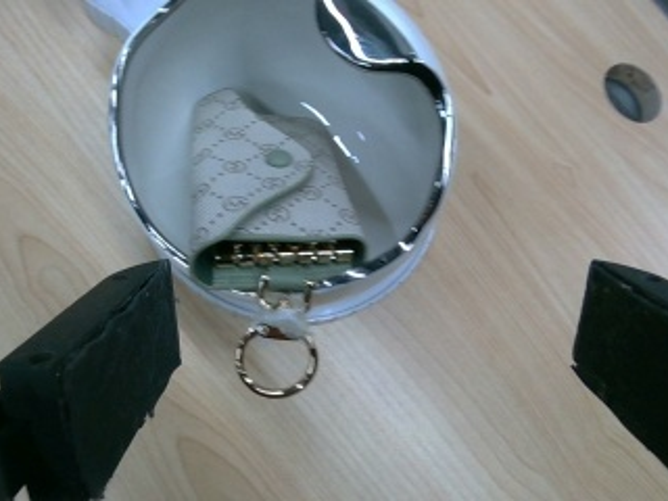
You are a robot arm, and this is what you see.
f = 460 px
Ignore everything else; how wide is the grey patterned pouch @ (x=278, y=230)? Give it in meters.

0.058 m

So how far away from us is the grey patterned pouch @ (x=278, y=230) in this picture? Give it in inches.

6.1 in

